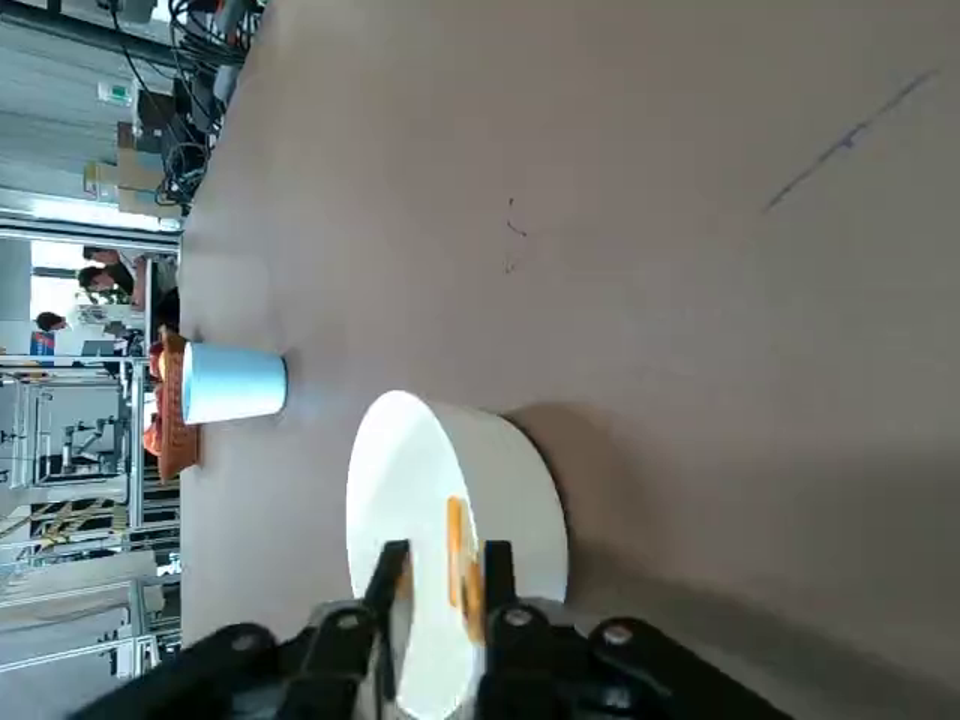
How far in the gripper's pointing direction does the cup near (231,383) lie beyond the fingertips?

Roughly 36.2 cm.

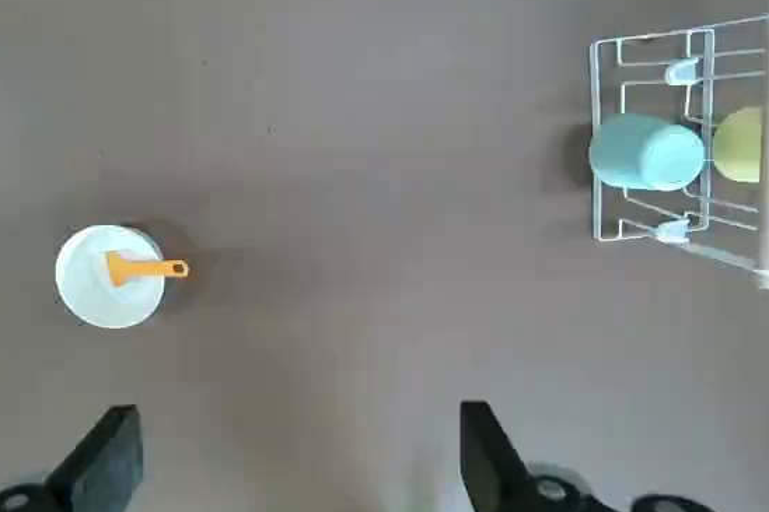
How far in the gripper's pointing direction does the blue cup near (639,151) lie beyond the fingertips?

Roughly 34.2 cm.

